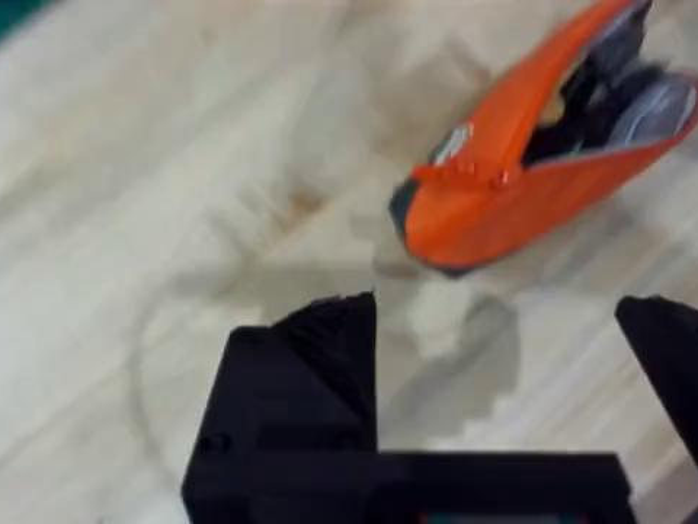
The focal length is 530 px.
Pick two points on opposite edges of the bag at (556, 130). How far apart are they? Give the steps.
True size ≈ 22.5 cm
Opposite edges: (403, 242), (650, 63)
Apparent size = sqrt((650 - 403)^2 + (242 - 63)^2) = 305 px
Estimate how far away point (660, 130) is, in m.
0.355
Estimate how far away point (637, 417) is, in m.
0.412
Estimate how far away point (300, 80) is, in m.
0.391
